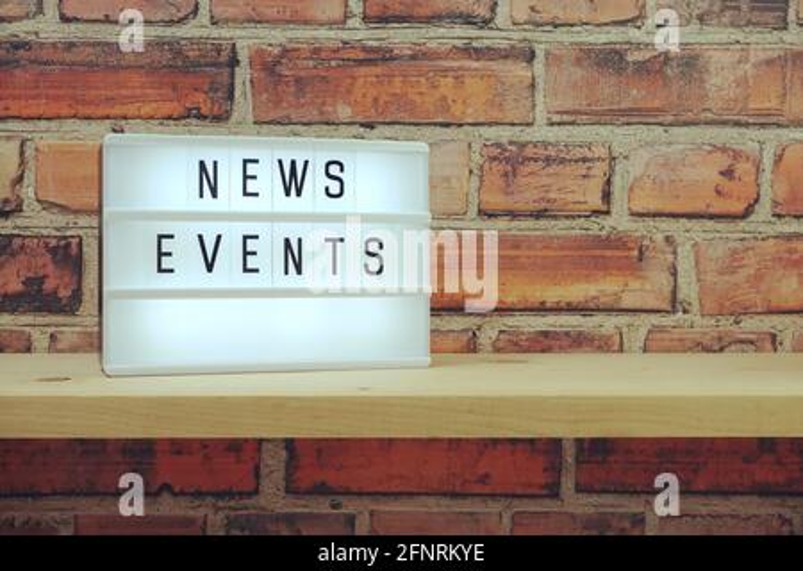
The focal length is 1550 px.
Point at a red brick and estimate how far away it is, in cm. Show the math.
Position in the image: (391, 84)
Edges: (252, 81), (530, 84)
Span in pixels = √((530 - 252)² + (84 - 81)²) = 278 px
True span ≈ 25.1 cm
Depth = focal length × true span / span in pixels = 1550 × 25.1 / 278 = 139.9 cm
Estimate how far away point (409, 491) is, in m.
1.426
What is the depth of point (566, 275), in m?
1.410
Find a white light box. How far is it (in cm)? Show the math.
Position in the image: (263, 256)
Edges: (102, 256), (427, 252)
Span in pixels = √((427 - 102)² + (256 - 252)²) = 325 px
True span ≈ 25.2 cm
Depth = focal length × true span / span in pixels = 1550 × 25.2 / 325 = 120.2 cm
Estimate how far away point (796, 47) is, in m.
1.411
